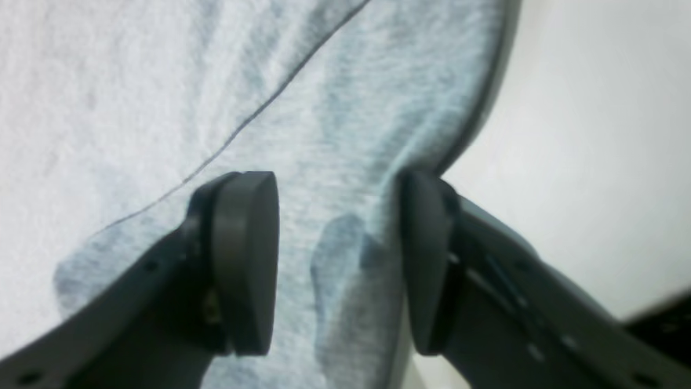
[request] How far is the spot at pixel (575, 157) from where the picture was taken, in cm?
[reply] It's 10.4 cm away.
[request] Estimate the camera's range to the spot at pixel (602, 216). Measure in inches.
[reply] About 3.9 in from the camera.
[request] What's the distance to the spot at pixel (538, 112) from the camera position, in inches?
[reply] Around 4.4 in.
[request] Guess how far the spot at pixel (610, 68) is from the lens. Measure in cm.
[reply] It's 10.4 cm away.
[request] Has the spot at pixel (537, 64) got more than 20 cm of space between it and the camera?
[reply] No.
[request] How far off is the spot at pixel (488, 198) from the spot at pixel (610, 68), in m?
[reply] About 0.042 m.
